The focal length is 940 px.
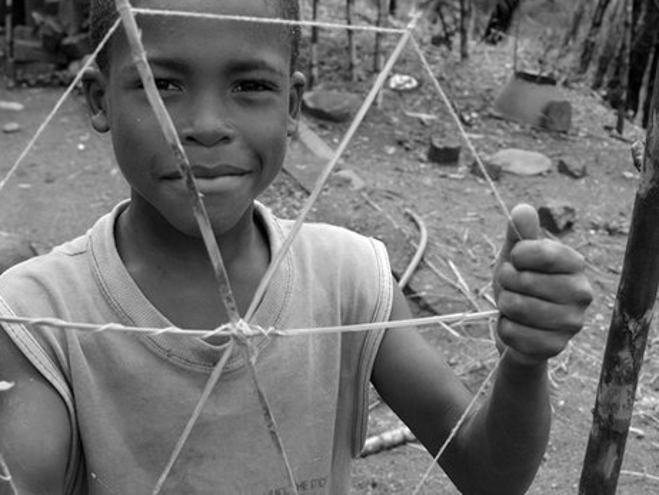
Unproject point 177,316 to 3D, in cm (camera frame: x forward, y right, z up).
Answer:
(104, -17, -8)

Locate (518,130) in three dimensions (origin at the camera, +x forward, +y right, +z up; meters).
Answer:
(4.71, 0.93, 0.58)

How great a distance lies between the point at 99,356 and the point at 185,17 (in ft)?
1.23

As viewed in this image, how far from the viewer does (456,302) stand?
118 inches

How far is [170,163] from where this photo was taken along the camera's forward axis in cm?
92

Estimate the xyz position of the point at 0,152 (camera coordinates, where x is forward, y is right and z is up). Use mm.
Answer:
(4154, -1459, 422)

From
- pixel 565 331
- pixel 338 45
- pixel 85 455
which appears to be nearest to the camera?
pixel 565 331

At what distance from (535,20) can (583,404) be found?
5514mm

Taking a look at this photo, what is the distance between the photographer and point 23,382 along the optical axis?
38.3 inches

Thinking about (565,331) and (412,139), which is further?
(412,139)

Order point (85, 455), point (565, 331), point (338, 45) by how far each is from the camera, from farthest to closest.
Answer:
point (338, 45), point (85, 455), point (565, 331)

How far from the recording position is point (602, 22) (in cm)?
654

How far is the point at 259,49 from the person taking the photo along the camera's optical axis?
3.03 ft

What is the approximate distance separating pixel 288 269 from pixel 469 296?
1855 mm

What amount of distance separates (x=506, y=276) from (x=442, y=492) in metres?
1.55

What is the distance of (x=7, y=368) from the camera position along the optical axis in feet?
3.18

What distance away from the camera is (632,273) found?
3.67 feet

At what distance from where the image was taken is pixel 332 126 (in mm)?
4364

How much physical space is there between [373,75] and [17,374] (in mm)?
4250

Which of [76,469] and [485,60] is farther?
[485,60]

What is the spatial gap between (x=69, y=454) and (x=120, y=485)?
0.21ft

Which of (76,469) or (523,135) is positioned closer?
(76,469)

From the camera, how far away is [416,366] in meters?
1.15
